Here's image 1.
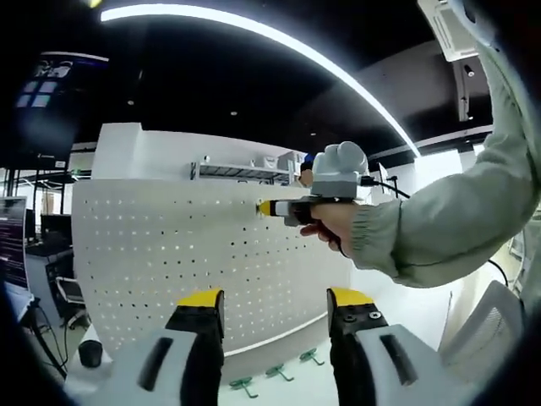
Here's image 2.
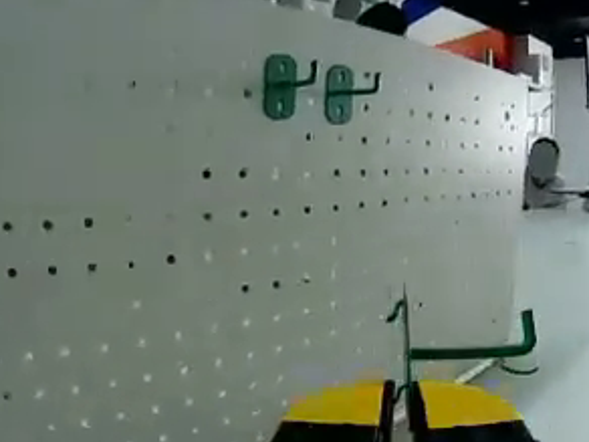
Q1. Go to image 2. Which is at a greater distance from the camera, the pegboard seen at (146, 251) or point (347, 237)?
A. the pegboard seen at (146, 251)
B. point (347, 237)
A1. B.

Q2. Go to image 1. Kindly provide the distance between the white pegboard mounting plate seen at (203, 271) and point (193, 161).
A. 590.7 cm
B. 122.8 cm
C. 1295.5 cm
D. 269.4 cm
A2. D.

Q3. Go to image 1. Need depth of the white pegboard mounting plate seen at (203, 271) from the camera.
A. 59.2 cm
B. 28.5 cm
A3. B.

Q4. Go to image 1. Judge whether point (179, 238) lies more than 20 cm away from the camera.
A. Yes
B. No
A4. A.

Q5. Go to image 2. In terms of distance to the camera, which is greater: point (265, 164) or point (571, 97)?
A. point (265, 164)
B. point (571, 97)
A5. B.

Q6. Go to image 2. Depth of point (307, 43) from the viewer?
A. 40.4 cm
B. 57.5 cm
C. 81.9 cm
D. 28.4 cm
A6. D.

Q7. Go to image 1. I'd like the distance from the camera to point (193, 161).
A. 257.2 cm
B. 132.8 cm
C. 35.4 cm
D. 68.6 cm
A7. A.

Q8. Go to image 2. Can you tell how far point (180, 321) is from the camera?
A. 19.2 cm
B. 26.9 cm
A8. B.

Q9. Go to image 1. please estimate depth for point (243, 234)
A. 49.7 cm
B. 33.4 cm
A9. B.

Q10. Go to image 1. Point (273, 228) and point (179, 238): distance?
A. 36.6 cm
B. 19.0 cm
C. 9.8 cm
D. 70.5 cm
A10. B.

